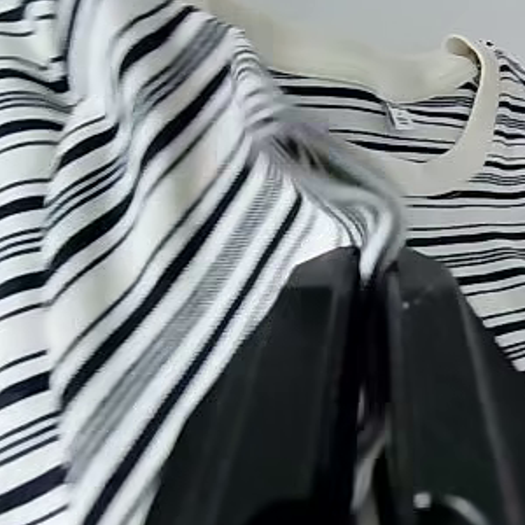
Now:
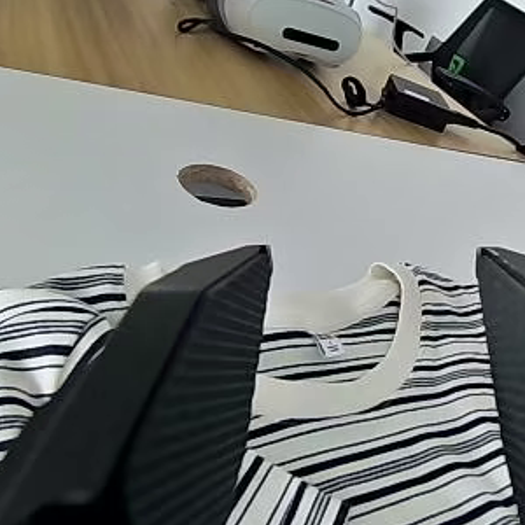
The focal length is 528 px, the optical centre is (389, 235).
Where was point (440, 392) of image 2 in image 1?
[510, 194]
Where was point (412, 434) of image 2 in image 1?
[479, 231]
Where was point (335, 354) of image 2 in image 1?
[404, 128]
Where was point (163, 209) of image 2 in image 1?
out of view
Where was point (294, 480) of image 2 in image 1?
hidden
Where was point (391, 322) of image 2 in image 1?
[465, 107]
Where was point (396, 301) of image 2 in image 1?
[473, 85]
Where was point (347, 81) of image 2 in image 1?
out of view
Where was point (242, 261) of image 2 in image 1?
on the gripper
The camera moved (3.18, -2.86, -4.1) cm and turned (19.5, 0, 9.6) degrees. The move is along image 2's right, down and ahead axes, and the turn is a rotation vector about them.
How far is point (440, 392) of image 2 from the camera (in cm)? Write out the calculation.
Match in image 1: (510, 194)
Lens distortion: small
Corrected for the turn = (510, 194) rotated by (-19.5, 0, -9.6) degrees = (520, 356)
Parallax in x = 520 − 440 = 80 px
Pixels from centre = 520 − 389 = 131 px
Depth = (focal length × move right − pixels from centre × move ahead) ÷ parallax = (528 × 3.18 − 131 × (-4.1)) ÷ 80 = (1679.04 − (-537.1)) ÷ 80 = 2216.14 ÷ 80 = 27.7 cm
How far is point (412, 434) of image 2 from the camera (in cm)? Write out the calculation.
Match in image 1: (479, 231)
Lens distortion: small
Corrected for the turn = (479, 231) rotated by (-19.5, 0, -9.6) degrees = (497, 400)
Parallax in x = 497 − 412 = 85 px
Pixels from centre = 497 − 389 = 108 px
Depth = (focal length × move right − pixels from centre × move ahead) ÷ parallax = (528 × 3.18 − 108 × (-4.1)) ÷ 85 = (1679.04 − (-442.8)) ÷ 85 = 2121.84 ÷ 85 = 25.0 cm
